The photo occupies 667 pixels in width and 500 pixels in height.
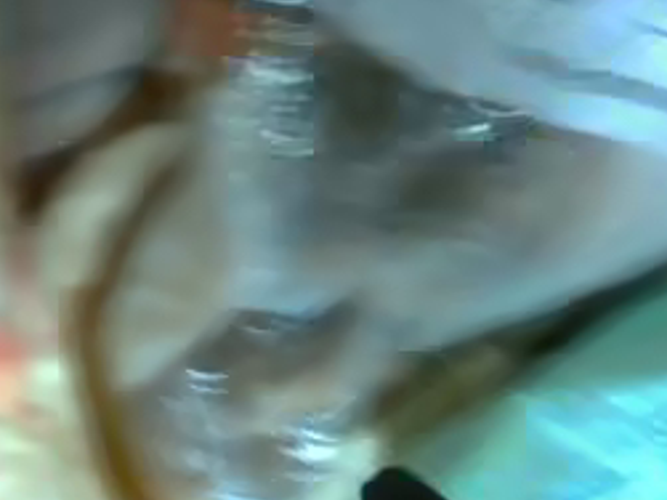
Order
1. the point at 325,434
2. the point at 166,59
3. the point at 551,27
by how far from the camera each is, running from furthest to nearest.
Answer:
the point at 325,434 → the point at 166,59 → the point at 551,27

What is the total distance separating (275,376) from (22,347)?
0.037 meters

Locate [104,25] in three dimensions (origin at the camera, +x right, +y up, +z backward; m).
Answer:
(-0.030, 0.030, -0.109)

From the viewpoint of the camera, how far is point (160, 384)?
0.406ft

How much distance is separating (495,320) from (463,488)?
0.99 inches

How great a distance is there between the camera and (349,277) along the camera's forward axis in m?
0.117

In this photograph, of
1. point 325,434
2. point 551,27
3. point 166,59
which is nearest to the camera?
point 551,27

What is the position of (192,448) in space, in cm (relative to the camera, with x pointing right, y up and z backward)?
(-2.1, -2.9, -12.6)

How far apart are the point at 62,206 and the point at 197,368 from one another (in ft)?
0.102

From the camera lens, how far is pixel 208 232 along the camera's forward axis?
11.4 centimetres

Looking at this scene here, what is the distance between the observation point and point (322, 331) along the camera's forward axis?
0.414 ft

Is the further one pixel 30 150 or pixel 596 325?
pixel 596 325

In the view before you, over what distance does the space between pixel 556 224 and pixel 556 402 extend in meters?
0.031

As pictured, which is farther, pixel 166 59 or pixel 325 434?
pixel 325 434

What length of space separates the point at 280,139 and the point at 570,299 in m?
0.059

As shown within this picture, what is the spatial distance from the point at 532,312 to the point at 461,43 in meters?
0.066

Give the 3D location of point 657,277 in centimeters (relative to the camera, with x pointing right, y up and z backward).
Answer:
(4.7, -0.4, -14.3)

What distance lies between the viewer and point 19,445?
0.414 ft

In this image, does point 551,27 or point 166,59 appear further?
point 166,59

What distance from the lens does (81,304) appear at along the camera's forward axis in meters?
0.123

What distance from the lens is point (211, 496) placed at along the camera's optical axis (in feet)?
0.414

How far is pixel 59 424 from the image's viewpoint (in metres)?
0.125

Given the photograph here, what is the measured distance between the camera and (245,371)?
12.6cm
